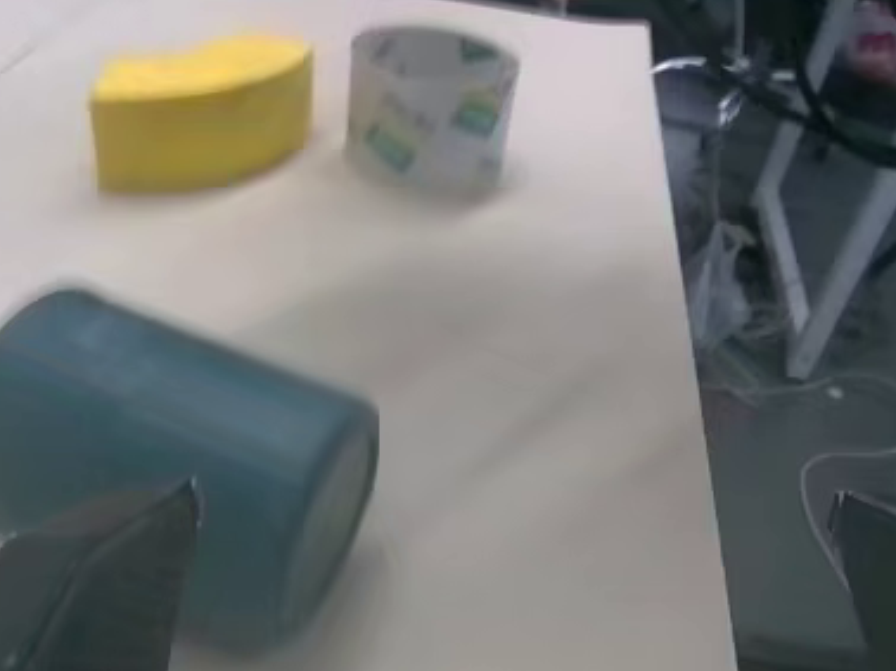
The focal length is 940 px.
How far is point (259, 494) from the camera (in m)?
0.236
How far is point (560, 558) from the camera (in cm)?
30.9
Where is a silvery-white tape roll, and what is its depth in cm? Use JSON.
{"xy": [432, 91], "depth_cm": 45.8}
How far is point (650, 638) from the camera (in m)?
0.290
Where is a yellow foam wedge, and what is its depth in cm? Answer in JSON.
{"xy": [152, 133], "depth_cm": 43.6}
